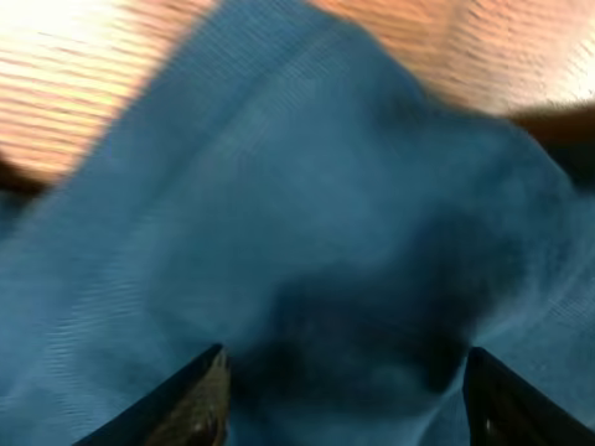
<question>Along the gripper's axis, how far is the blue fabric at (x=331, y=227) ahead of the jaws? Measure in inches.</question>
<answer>around 1.2in</answer>
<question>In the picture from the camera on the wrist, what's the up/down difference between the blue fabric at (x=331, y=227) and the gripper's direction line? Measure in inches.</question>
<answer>up: 0.9in</answer>
